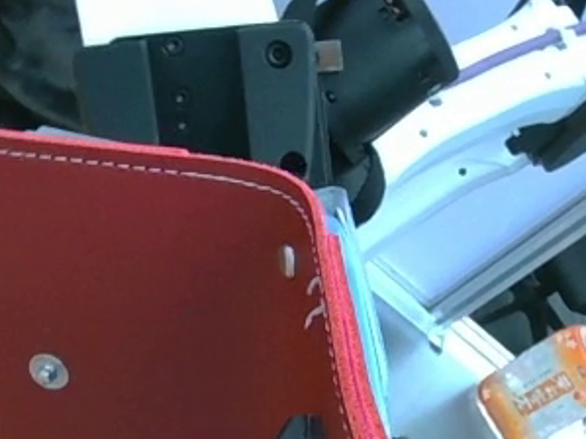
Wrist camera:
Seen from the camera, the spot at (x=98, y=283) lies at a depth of 6.7 in.
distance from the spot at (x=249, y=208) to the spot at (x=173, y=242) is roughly 0.7 in
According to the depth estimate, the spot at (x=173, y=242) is 6.4 in from the camera.
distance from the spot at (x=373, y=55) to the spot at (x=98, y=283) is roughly 7.7 in
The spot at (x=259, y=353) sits 6.6 in from the camera.
